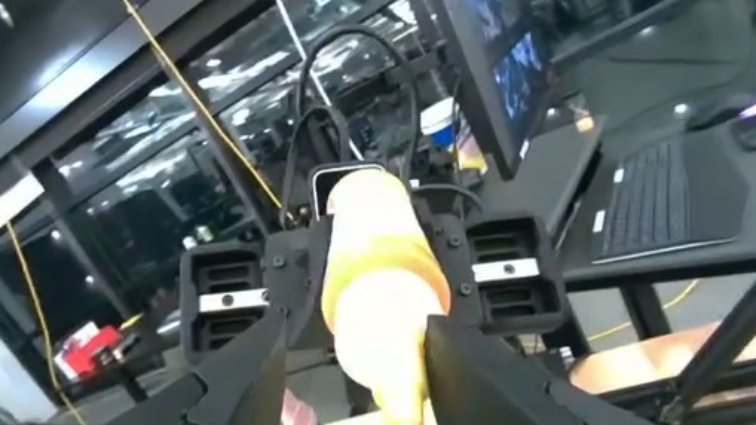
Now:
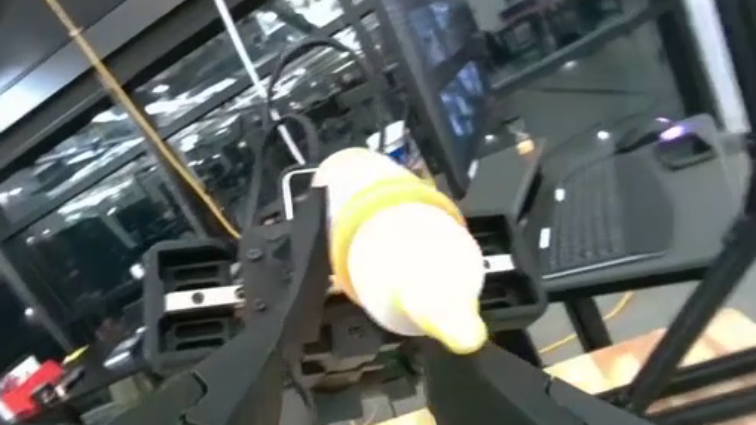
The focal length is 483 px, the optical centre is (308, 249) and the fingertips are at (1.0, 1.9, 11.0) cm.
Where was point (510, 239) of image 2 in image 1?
[537, 243]
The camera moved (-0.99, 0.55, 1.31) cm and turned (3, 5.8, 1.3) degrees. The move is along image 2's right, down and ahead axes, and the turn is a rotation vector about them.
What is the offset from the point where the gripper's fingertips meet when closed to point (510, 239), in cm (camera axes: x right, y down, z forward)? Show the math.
Match in image 1: (537, 243)
Lens distortion: small
With the camera's turn undone = (537, 243) rotated by (-3, -5.8, -1.3) degrees = (480, 264)
Parallax in x = 480 - 510 = -30 px
Pixels from centre = 480 - 308 = 172 px
Depth = (focal length · move right - pixels from centre · move ahead) / parallax = (483 · (-0.99) - 172 · 1.31) / (-30) = (-478.17 - 225.32) / (-30) = -703.49 / (-30) = 23.4 cm
Right of the camera = (x - centre x) · depth / focal length = (510 - 308) · 23.4 / 483 = 9.8 cm
Down from the camera = (y - centre y) · depth / focal length = (239 - 249) · 23.4 / 483 = -0.5 cm
From the fingertips = (right, down, depth) - fingertips = (9.8, -0.5, 23.4) - (1.0, 1.9, 11.0) = (8.8, -2.4, 12.4) cm
Between the fingers? no
